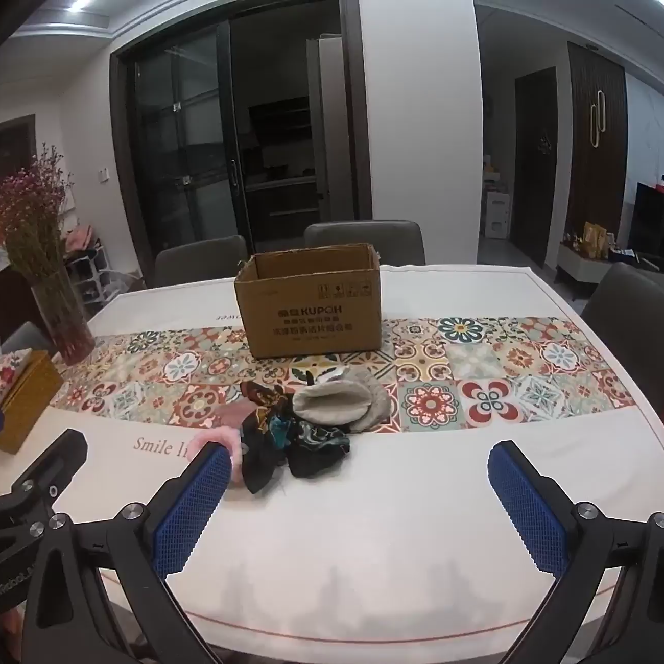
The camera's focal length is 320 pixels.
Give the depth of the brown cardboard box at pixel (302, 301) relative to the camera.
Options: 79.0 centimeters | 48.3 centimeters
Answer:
48.3 centimeters
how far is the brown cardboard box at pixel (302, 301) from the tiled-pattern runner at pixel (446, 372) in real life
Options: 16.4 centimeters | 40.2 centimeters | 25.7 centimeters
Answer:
25.7 centimeters
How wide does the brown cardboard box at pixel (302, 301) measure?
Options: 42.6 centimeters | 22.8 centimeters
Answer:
22.8 centimeters
